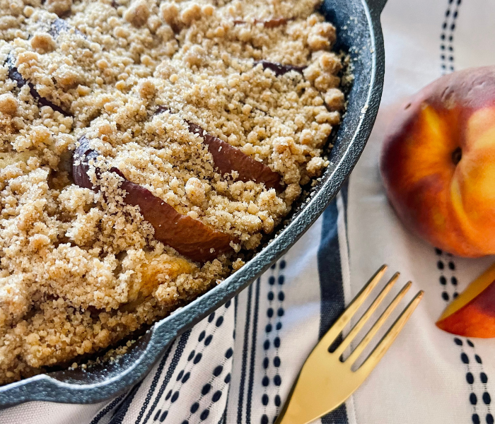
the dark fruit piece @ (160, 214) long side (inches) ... 2.4
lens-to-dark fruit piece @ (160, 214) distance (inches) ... 8.5
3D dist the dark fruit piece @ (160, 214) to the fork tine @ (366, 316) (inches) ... 3.9
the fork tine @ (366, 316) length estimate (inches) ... 1.7
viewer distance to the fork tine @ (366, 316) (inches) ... 10.2
